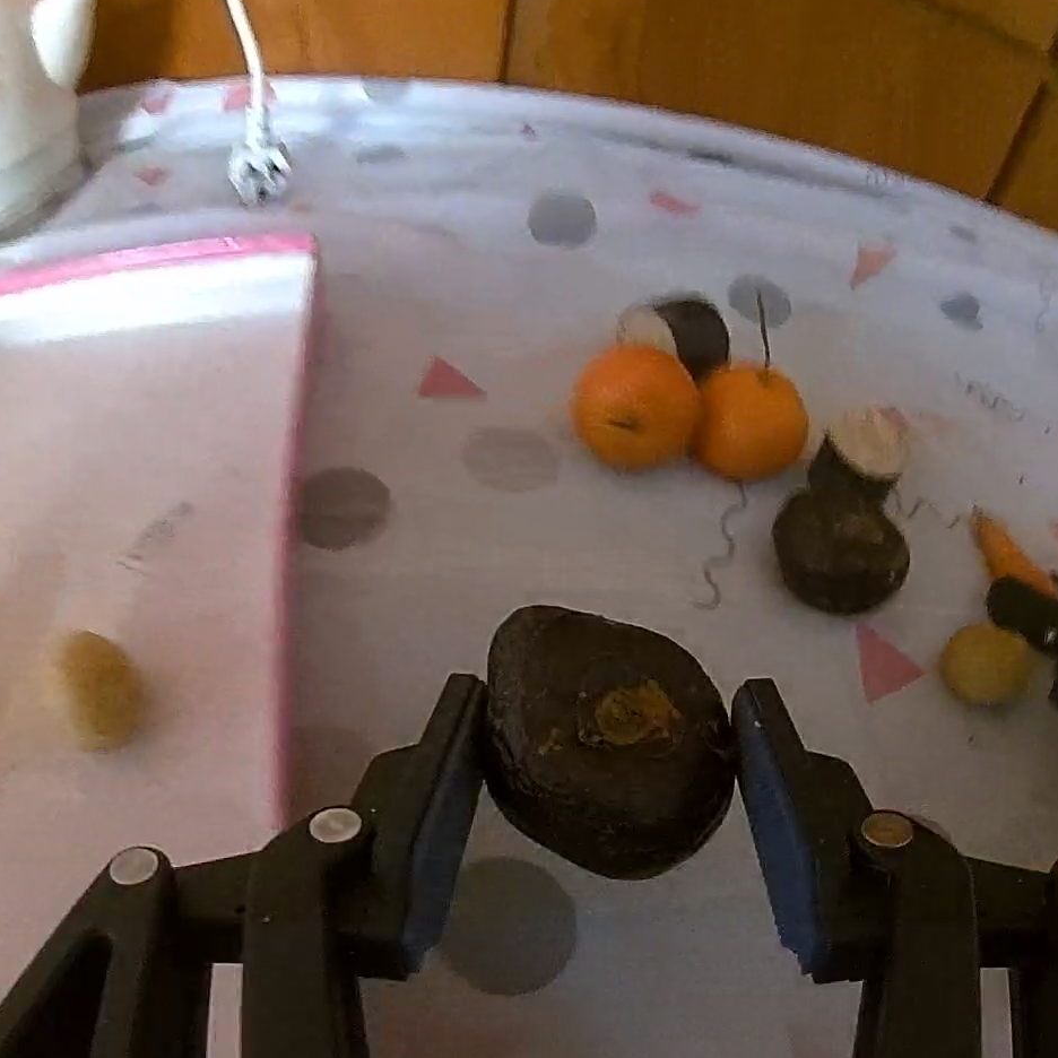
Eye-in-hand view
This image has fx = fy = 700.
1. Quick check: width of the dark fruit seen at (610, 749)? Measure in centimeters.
Best guess: 3.8 cm.
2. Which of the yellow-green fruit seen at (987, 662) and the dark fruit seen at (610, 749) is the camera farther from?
The yellow-green fruit is the farther one.
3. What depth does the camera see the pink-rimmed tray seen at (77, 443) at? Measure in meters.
Approximately 0.177 m.
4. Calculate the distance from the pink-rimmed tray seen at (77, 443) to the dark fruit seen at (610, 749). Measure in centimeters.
Roughly 20.0 cm.
